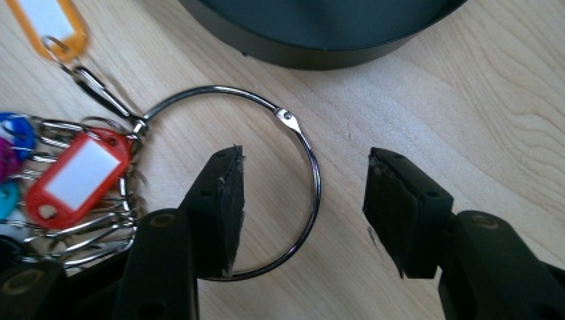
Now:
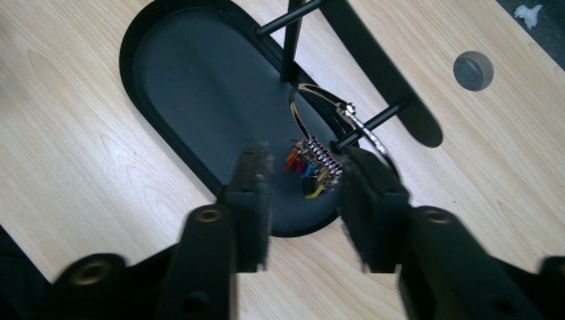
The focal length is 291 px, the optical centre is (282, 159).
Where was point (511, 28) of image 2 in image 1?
out of view
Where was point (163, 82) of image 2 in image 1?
out of view
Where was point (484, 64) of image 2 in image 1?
out of view
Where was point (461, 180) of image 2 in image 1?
out of view
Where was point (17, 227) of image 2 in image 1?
out of view
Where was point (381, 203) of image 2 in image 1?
on the gripper
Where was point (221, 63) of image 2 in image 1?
out of view
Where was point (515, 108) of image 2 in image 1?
out of view
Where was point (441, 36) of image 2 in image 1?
out of view
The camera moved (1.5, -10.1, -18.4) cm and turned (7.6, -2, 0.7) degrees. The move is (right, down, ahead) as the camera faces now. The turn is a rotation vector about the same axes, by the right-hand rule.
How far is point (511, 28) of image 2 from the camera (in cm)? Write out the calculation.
In image 1: out of view, so can't triangulate
Estimated depth ≈ 35.4 cm
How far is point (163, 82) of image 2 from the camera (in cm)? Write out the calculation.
In image 1: out of view, so can't triangulate
Estimated depth ≈ 32.4 cm
